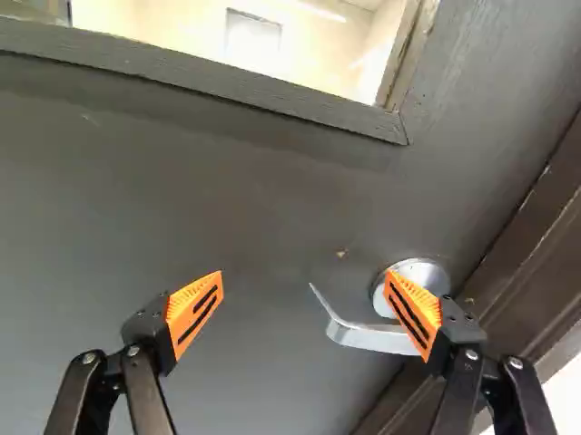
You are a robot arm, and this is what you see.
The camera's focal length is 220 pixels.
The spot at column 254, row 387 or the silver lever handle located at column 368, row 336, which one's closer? the silver lever handle located at column 368, row 336
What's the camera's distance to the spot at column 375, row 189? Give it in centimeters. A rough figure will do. 19 cm
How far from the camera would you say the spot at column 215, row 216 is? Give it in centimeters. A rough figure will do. 20 cm
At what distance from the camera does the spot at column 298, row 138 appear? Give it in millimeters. 172 mm
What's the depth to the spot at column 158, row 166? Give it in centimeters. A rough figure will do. 18 cm
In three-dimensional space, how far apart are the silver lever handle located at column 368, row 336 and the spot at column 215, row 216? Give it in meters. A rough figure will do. 0.17 m
